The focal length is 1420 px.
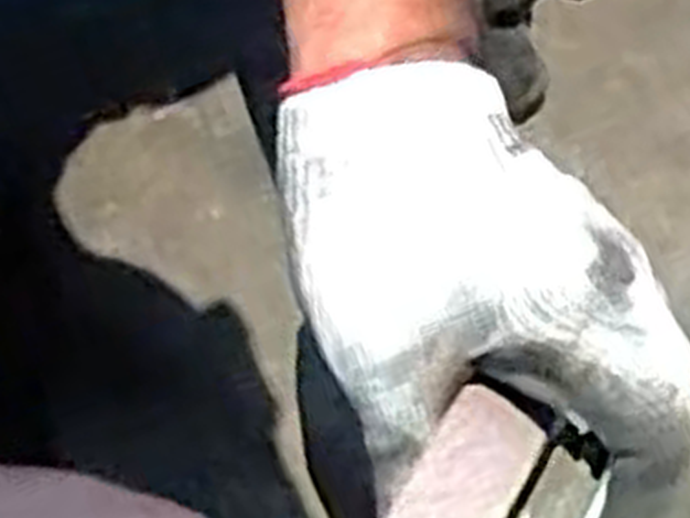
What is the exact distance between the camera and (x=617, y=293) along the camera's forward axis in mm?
323

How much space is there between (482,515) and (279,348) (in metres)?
0.209

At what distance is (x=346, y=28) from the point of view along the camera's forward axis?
0.346 metres

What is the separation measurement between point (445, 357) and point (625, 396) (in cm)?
4.6

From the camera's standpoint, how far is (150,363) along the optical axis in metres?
0.539

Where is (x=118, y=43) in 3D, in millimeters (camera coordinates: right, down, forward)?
(-97, -93, 626)

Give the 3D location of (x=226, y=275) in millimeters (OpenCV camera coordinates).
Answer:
(-44, 6, 547)

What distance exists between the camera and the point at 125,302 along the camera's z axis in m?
0.555

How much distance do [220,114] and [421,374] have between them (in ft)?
0.881

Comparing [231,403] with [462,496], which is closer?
[462,496]

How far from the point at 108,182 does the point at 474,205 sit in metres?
0.272

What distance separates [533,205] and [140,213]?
0.865ft

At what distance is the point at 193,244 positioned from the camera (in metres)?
0.554

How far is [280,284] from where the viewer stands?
54.5 centimetres

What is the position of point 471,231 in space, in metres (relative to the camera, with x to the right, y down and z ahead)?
(0.030, -0.006, 0.331)

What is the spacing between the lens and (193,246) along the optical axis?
554 millimetres

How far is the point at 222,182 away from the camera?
57.1 cm

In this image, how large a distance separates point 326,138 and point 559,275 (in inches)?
2.59

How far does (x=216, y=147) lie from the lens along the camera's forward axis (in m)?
0.579
